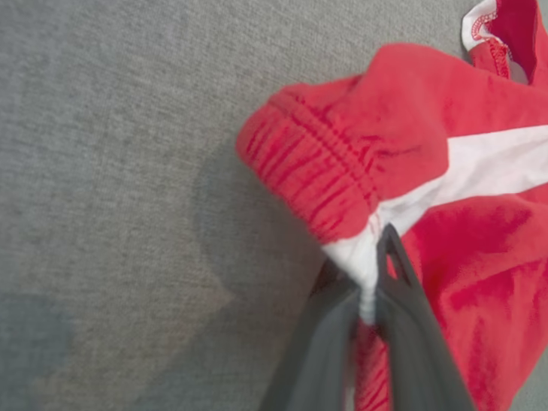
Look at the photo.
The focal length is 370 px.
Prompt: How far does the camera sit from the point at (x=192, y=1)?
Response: The distance from the camera to the point at (x=192, y=1) is 12.0 centimeters.

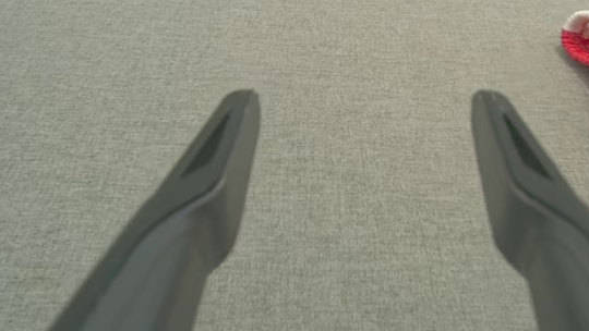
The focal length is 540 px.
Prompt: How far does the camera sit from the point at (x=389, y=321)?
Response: The distance from the camera to the point at (x=389, y=321) is 19.4 centimeters.

